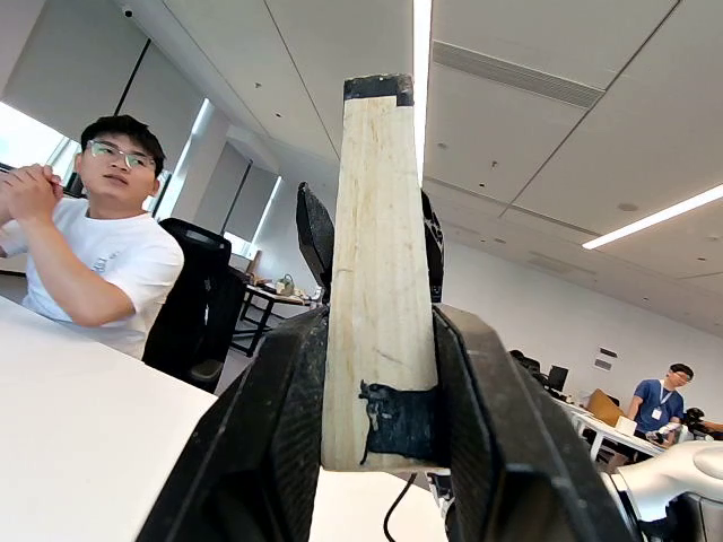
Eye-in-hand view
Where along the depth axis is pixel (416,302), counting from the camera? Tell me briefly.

Relative to the camera, pixel (416,302) sits at a depth of 92mm.

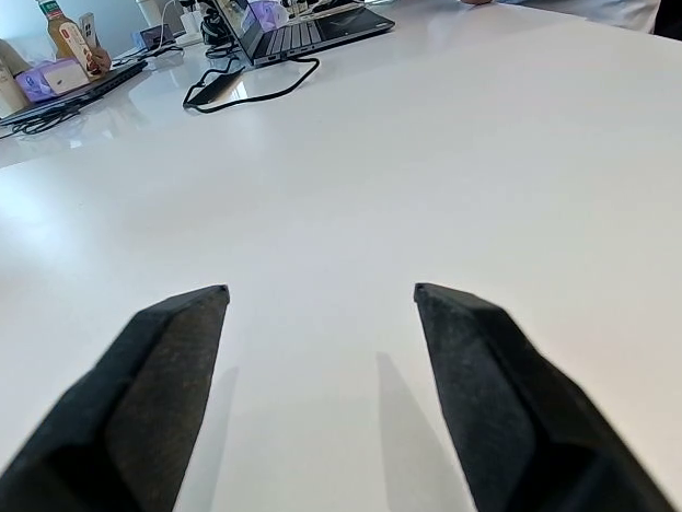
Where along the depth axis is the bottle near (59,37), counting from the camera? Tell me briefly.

Relative to the camera, the bottle near (59,37) sits at a depth of 720mm.

